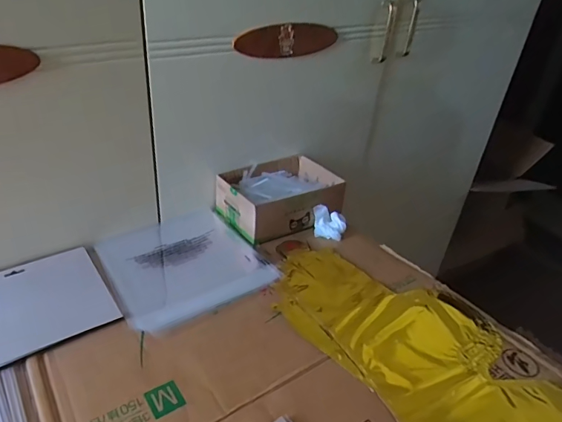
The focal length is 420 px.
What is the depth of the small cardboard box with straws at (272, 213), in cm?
72.7
